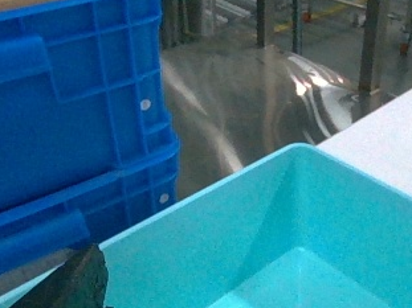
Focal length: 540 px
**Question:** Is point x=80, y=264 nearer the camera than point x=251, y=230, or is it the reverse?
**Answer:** Point x=80, y=264.

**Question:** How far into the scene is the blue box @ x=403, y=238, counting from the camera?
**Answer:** 14.0in.

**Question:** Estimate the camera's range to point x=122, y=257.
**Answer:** 13.4in.

